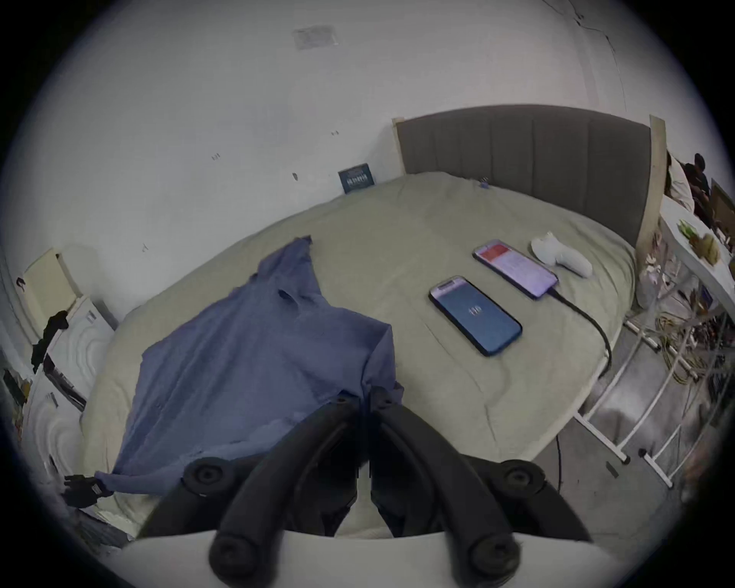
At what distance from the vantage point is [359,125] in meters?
0.936

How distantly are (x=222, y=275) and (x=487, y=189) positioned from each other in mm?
920

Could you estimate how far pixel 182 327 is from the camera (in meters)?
0.439

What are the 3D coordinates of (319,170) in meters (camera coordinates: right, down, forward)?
(-0.252, -0.647, 1.006)

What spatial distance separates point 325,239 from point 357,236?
107mm

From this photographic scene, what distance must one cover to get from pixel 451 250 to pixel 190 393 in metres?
0.564

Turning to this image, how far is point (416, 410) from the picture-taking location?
0.717ft

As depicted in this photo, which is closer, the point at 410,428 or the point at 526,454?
the point at 410,428

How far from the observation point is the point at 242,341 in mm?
351

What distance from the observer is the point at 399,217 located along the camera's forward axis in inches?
23.20

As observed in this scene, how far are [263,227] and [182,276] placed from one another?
0.580 metres

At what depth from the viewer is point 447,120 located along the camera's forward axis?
24.08 inches

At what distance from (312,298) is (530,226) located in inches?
19.45

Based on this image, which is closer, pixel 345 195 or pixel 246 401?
pixel 246 401

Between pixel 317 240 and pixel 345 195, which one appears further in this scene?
pixel 345 195

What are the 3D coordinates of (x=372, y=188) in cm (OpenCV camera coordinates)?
(2.5, -53.4, 101.1)

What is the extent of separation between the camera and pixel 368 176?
43.70 inches

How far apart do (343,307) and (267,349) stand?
148mm

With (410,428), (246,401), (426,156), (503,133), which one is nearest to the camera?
(410,428)

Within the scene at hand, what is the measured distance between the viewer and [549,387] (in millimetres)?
184

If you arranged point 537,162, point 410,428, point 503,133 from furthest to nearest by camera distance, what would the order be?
point 503,133 → point 537,162 → point 410,428

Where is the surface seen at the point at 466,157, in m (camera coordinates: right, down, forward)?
(0.353, -0.492, 0.630)

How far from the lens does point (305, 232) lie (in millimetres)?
718
